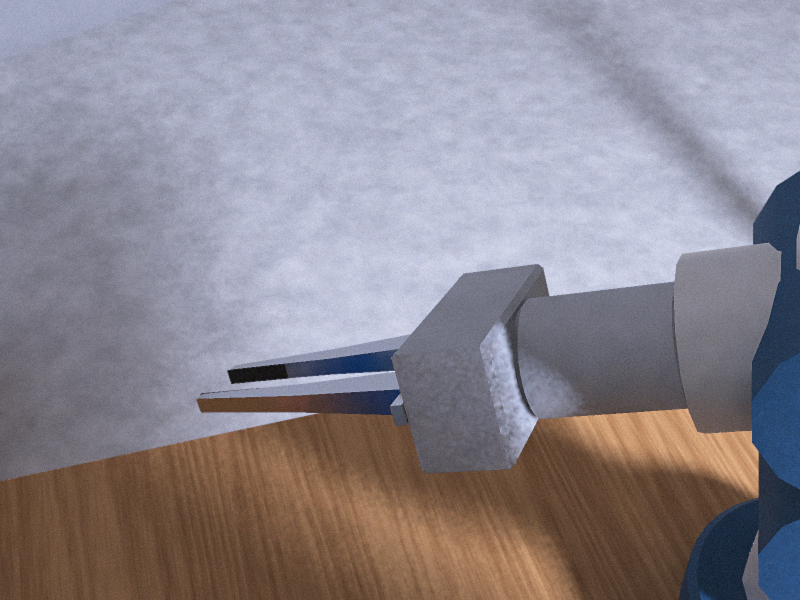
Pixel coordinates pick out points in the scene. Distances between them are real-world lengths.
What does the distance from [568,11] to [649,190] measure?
0.75 meters

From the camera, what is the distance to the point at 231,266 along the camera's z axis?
212.5 cm

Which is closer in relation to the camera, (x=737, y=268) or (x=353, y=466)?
(x=737, y=268)

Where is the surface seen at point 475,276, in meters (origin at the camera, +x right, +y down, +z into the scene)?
(0.035, -0.011, 0.519)

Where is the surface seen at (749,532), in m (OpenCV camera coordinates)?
(0.177, 0.118, 0.569)

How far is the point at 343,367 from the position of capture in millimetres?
532

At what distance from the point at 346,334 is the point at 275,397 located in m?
1.49

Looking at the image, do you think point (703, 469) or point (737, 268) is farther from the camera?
point (703, 469)

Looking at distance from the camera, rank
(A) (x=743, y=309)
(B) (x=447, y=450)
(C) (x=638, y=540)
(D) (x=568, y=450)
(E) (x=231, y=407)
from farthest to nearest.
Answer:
1. (D) (x=568, y=450)
2. (C) (x=638, y=540)
3. (E) (x=231, y=407)
4. (B) (x=447, y=450)
5. (A) (x=743, y=309)

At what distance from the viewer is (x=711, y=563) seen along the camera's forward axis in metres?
0.56

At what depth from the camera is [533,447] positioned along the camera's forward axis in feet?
2.15

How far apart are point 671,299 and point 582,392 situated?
0.167 feet

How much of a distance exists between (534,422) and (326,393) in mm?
91

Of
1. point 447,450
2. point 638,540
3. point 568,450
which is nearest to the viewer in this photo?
point 447,450

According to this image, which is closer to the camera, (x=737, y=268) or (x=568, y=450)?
(x=737, y=268)

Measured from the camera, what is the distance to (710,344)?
1.360 ft

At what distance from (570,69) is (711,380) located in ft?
7.60

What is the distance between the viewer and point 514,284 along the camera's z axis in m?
0.49

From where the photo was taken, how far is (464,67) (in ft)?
8.69

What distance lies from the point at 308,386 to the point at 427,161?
6.236ft

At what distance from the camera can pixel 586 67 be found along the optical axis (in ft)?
8.69

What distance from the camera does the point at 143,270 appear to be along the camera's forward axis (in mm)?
2117

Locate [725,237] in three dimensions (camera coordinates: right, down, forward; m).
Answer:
(0.634, -0.122, 2.188)
